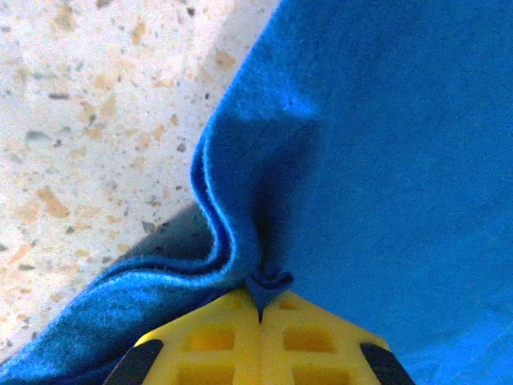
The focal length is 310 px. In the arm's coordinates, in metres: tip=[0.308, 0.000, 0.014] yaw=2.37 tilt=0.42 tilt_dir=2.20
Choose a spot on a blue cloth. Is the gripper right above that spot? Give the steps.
Blue cloth: pixel (353, 162)
Where the gripper would land: (254, 294)
Gap right in the image: about 0.029 m
Gap up in the image: about 0.041 m
Image right, in the arm's axes = (cos(yaw), sin(yaw)) = (cos(2.37), sin(2.37)) = (-0.717, 0.697)
Image up, in the arm's axes = (-sin(yaw), cos(yaw)) = (-0.697, -0.717)
Move = gap right * image right + gap up * image up = 0.029 * (-0.717, 0.697) + 0.041 * (-0.697, -0.717) = (-0.049, -0.009) m
Target = tip + move = (0.308, 0.000) + (-0.049, -0.009) = (0.259, -0.009) m
Length of the move = sqrt((-0.049)^2 + (-0.009)^2) = 0.050 m
Lined up (within 0.02 m)? 0.050 >= 0.02, so no
